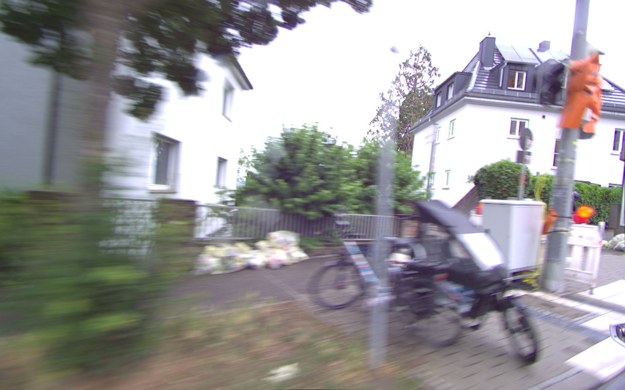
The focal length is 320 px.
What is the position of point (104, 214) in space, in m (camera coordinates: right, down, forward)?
(-1.15, 0.09, 1.75)

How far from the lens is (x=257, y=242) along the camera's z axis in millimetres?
6169

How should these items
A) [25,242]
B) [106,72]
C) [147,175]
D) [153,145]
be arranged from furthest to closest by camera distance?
[153,145]
[147,175]
[25,242]
[106,72]

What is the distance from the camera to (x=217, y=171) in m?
14.0

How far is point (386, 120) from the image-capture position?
255cm

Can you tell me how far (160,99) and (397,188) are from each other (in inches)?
269

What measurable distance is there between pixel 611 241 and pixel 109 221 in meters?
12.9

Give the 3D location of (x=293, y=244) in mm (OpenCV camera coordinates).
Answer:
(-433, 942, 6622)

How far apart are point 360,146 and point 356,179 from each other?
1429 mm

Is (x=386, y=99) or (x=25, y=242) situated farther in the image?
(x=25, y=242)

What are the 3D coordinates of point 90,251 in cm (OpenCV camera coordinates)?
(-404, 93, 576)

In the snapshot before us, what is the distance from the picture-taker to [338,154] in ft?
22.3

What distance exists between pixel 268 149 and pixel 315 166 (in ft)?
3.90

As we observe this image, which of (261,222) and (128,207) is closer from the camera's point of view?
(128,207)

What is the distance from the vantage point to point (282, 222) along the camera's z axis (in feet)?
22.3

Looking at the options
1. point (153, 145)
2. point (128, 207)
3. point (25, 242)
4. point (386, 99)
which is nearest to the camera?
point (128, 207)

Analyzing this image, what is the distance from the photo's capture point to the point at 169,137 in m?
8.86

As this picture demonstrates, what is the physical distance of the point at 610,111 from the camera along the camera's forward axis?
1766 centimetres

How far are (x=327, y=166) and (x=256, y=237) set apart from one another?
246 centimetres

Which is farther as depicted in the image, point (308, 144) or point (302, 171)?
point (308, 144)

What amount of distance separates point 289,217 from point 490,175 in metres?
7.31

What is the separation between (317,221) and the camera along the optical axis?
7.16 meters

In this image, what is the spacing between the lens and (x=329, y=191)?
7.00m
